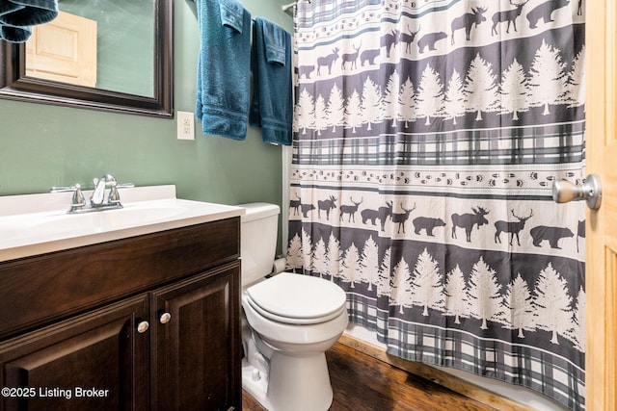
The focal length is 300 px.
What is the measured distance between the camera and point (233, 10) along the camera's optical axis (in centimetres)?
137

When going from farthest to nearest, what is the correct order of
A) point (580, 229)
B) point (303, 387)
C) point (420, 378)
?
point (420, 378), point (303, 387), point (580, 229)

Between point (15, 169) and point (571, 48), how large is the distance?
1868mm

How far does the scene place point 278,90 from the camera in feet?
5.55

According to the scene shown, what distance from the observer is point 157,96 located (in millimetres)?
1278

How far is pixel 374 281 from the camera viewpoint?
155 centimetres

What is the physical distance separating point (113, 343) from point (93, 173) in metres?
0.67

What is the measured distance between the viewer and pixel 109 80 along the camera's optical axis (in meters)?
1.15

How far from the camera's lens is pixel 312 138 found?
1.74m

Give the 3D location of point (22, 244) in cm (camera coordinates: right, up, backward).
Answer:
(-56, -8, -59)

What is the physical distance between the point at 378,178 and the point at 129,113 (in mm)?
1118

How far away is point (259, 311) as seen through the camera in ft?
3.91

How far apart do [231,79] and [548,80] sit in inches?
49.2

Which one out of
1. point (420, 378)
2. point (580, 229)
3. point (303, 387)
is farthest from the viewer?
point (420, 378)

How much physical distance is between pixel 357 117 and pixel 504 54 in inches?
25.9

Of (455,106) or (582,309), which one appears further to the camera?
(455,106)

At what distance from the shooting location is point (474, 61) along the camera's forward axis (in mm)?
1211

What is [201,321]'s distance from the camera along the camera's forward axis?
0.96 meters

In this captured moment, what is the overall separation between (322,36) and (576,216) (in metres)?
1.44

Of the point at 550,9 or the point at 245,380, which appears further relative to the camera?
the point at 245,380

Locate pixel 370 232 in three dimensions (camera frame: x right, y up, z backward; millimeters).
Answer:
(318, -138, -1554)

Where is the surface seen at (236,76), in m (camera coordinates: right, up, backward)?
(-0.33, 0.60, -1.42)
